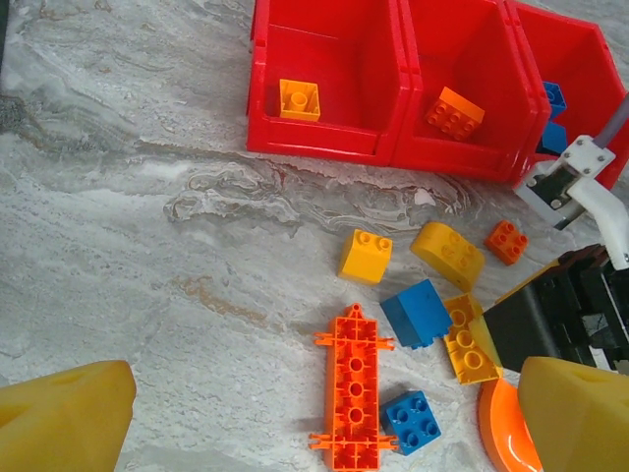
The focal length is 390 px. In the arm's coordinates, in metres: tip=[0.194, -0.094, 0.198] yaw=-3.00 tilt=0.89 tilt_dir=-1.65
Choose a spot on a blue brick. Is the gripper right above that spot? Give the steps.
Blue brick: at (418, 317)
Where the gripper would land: (249, 397)
Error right in the picture: about 0.114 m
Error up in the picture: about 0.055 m
Picture right, in the arm's axes = (cos(yaw), sin(yaw)) = (cos(-3.00), sin(-3.00)) = (-0.990, -0.141)
Picture up, in the arm's axes = (-sin(yaw), cos(yaw)) = (0.141, -0.990)
Move = error right * picture right + error up * picture up = 0.114 * (-0.990, -0.141) + 0.055 * (0.141, -0.990) = (-0.105, -0.071) m
Target = tip + move = (0.194, -0.094) + (-0.105, -0.071) = (0.089, -0.165) m
Distance to move = sqrt((-0.105)^2 + (-0.071)^2) = 0.127 m
Lined up (within 0.02 m)? 0.127 >= 0.02, so no
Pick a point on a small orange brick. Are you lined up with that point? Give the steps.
Small orange brick: at (507, 243)
Where the gripper would land: (249, 397)
Error right in the picture: about 0.225 m
Error up in the picture: about 0.135 m
Picture right, in the arm's axes = (cos(yaw), sin(yaw)) = (cos(-3.00), sin(-3.00)) = (-0.990, -0.141)
Picture up, in the arm's axes = (-sin(yaw), cos(yaw)) = (0.141, -0.990)
Move = error right * picture right + error up * picture up = 0.225 * (-0.990, -0.141) + 0.135 * (0.141, -0.990) = (-0.204, -0.165) m
Target = tip + move = (0.194, -0.094) + (-0.204, -0.165) = (-0.010, -0.259) m
Distance to move = sqrt((-0.204)^2 + (-0.165)^2) = 0.262 m
Lined up (within 0.02 m)? 0.262 >= 0.02, so no
